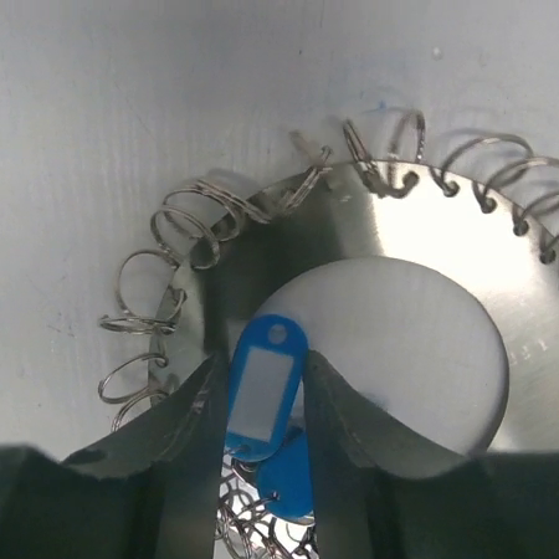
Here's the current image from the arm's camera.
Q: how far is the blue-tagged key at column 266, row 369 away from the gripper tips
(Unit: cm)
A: approximately 0.7 cm
